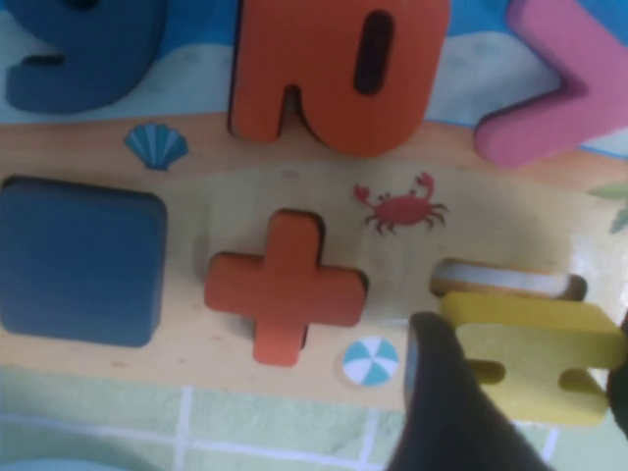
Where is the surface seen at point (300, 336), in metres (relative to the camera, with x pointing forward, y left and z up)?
(0.138, 0.001, -0.022)

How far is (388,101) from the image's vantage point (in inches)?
4.64

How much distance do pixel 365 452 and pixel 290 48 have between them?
10.8cm

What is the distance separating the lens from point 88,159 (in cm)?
13.0

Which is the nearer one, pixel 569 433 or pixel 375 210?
pixel 375 210

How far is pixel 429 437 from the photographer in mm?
71

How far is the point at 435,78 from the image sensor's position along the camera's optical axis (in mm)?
117

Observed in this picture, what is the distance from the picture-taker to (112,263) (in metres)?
0.131

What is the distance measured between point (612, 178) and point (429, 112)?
44mm

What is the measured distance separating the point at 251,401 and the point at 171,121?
76mm

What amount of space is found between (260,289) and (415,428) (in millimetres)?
67

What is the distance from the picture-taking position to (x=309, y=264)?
0.436 ft

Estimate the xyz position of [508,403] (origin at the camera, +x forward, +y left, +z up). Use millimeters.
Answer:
(122, -41, -33)

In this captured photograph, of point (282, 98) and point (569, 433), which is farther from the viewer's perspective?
point (569, 433)

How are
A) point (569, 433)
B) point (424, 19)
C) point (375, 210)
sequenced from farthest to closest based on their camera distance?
point (569, 433) → point (375, 210) → point (424, 19)

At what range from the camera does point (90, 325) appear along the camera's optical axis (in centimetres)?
13.6

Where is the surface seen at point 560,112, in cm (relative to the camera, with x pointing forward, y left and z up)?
(11.9, -5.1, 2.6)

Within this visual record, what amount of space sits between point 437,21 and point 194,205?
64mm

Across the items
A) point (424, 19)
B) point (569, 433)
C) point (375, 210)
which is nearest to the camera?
point (424, 19)

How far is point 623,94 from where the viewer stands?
0.118m

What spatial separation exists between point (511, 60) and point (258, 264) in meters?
0.069

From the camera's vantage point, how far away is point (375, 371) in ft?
0.494

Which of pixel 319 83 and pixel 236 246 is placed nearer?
pixel 319 83
